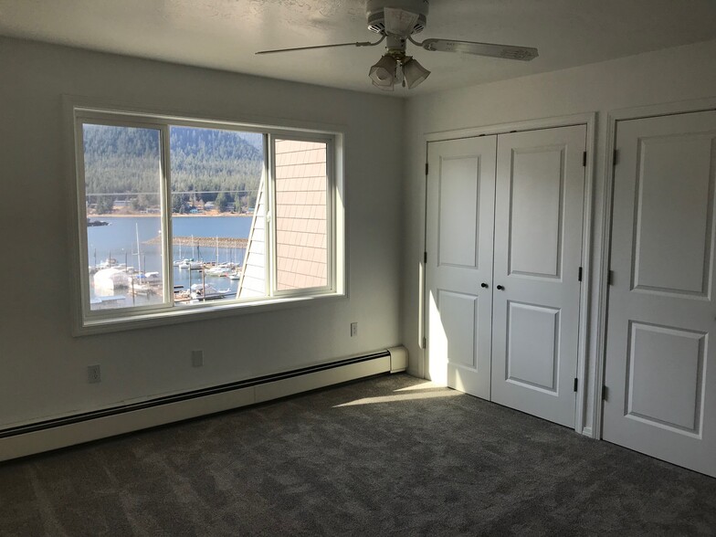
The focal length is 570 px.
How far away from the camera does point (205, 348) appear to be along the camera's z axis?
408cm

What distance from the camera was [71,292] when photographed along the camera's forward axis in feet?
11.4

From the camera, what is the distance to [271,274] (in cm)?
451

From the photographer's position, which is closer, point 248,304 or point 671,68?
point 671,68

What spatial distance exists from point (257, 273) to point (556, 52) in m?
2.63

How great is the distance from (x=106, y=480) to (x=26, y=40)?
8.28ft

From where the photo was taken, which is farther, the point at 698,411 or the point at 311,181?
the point at 311,181

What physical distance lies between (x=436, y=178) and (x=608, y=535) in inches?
116

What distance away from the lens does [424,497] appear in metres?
2.99

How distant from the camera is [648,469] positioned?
333 centimetres

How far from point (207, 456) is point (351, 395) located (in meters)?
1.40

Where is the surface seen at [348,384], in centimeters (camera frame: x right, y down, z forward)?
(-8, 99, 482)

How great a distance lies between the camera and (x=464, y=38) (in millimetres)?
3145

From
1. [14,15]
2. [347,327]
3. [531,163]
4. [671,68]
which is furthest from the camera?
[347,327]

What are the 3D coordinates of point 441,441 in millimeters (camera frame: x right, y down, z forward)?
(544, 1126, 3699)

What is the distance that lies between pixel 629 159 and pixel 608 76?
0.55 metres

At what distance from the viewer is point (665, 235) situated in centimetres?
338

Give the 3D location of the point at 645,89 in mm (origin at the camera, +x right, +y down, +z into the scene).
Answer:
(1721, -1075, 3406)

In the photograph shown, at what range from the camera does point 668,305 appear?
3.38 m

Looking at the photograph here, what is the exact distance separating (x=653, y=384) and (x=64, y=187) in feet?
12.4

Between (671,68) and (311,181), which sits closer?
(671,68)

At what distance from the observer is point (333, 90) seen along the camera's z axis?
4.59 meters

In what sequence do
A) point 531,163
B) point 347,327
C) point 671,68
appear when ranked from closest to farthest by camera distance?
1. point 671,68
2. point 531,163
3. point 347,327
